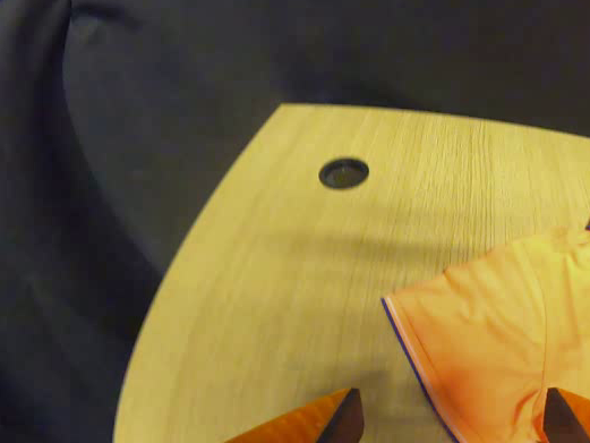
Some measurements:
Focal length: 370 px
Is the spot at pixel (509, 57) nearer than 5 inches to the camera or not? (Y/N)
N
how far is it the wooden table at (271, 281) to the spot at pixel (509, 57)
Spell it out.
fifteen inches
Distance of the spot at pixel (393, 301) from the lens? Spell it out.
eleven inches
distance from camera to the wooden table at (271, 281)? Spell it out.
thirteen inches
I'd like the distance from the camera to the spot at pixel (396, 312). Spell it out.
eleven inches
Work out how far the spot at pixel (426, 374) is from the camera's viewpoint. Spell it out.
nine inches
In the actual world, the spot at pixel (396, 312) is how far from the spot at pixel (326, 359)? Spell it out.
three inches
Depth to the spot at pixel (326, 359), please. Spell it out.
ten inches
